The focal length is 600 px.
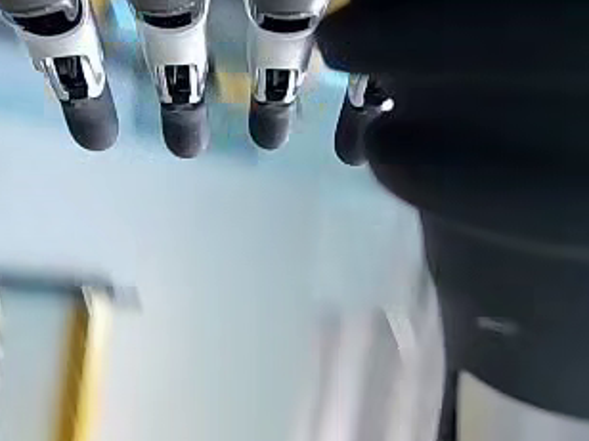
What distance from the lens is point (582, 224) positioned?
58 mm

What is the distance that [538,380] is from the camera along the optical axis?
68mm

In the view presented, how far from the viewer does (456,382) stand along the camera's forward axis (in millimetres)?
77

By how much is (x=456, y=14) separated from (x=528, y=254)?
0.024 m

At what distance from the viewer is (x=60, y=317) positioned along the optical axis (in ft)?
5.806

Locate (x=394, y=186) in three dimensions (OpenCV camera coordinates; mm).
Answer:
(11, -4, 71)

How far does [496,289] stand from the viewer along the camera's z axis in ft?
0.218

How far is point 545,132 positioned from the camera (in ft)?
0.193

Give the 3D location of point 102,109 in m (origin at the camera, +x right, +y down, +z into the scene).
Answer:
(-0.055, -0.031, 0.169)

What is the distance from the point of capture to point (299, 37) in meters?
0.150

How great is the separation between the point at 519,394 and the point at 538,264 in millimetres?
16

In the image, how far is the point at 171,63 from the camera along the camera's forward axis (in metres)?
0.163

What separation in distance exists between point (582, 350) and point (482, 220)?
17 mm

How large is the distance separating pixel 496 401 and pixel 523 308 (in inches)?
0.52

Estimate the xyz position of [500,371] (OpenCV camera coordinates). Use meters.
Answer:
(0.023, 0.017, 0.070)

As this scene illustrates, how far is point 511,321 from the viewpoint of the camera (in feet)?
0.219
